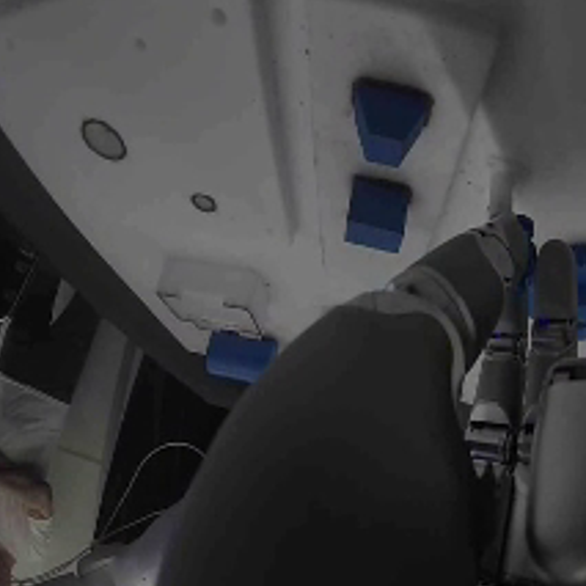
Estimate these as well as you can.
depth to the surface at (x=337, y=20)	9.4 cm
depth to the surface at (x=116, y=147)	16.4 cm
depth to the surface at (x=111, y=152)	16.8 cm
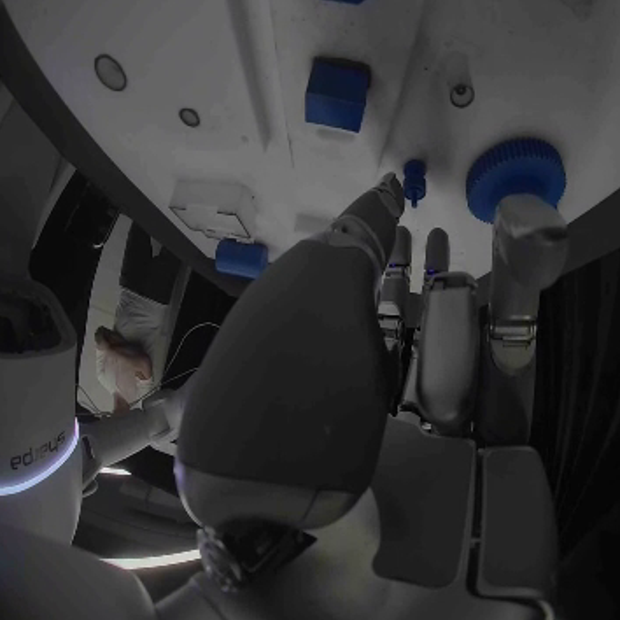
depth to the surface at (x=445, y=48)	5.5 cm
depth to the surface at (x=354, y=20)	5.3 cm
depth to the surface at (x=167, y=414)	55.4 cm
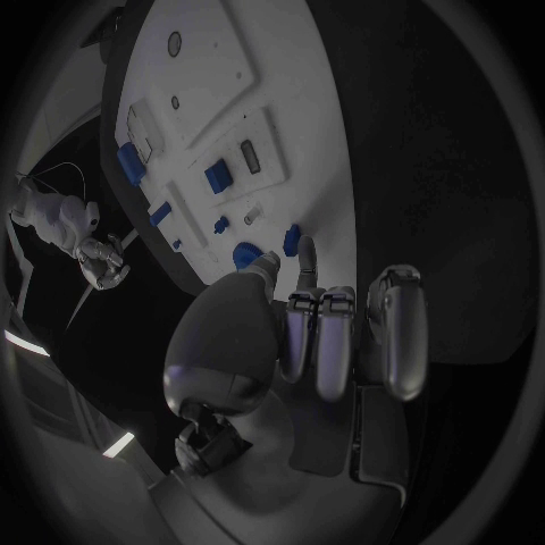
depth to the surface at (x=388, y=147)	7.6 cm
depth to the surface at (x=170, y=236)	28.5 cm
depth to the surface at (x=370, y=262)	14.3 cm
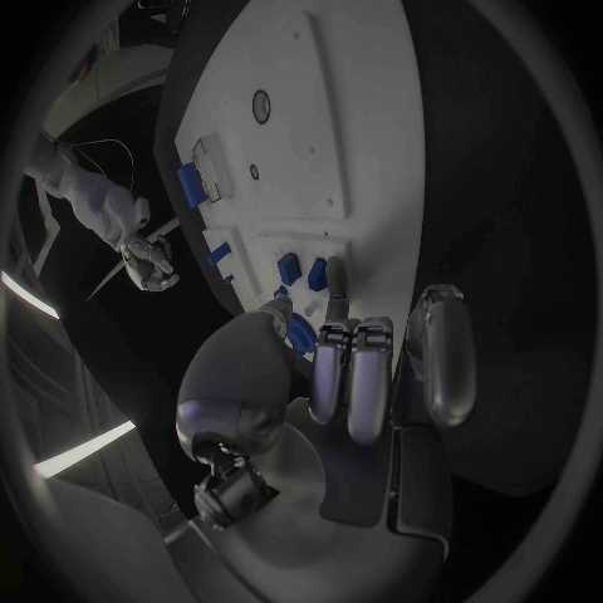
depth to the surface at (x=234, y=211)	22.2 cm
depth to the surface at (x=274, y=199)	14.7 cm
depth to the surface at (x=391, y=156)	7.7 cm
